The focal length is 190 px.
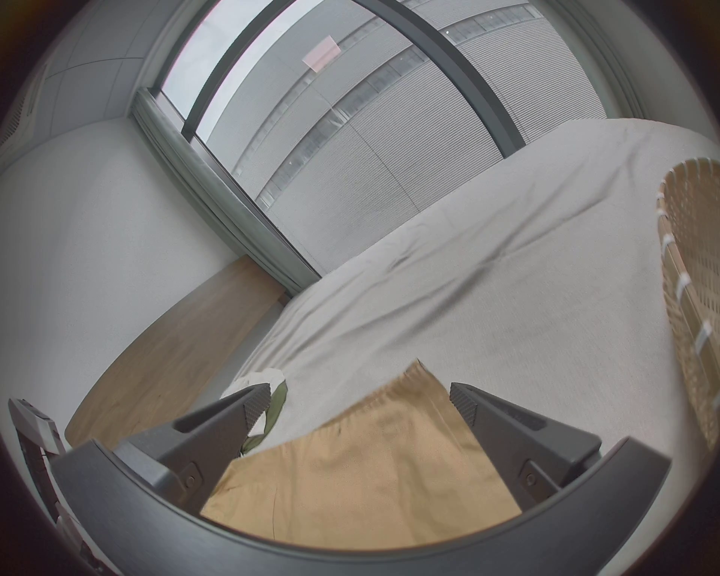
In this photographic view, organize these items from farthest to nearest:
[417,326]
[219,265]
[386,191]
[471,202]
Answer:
[219,265] → [386,191] → [471,202] → [417,326]

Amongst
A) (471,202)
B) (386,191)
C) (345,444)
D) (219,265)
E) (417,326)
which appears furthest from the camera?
(219,265)

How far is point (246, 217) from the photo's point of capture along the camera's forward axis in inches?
42.29

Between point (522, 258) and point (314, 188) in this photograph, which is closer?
point (522, 258)

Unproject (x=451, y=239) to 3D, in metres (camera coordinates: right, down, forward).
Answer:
(0.214, -0.113, 0.418)

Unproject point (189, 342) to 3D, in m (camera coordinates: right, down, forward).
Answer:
(-0.819, 0.262, 0.736)

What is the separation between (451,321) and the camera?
23.9 centimetres

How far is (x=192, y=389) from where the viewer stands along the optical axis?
25.31 inches

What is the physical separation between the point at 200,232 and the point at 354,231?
108.4 centimetres

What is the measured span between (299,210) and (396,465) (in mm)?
1250

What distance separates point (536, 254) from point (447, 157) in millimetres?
874

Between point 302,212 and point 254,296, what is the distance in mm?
603

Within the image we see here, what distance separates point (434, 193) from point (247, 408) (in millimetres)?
1083

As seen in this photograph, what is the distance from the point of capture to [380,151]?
0.867m

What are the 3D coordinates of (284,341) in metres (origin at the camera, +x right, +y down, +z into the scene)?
(-0.284, 0.202, 0.699)

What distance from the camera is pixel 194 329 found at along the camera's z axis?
2.573ft

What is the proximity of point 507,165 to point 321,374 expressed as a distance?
88.6 centimetres

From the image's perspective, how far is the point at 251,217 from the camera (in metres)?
1.087

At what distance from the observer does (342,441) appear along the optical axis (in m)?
0.200

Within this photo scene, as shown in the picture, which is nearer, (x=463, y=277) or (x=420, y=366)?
(x=420, y=366)

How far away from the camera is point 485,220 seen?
1.209 feet

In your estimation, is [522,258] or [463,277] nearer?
[522,258]

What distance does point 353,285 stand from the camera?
2.123ft
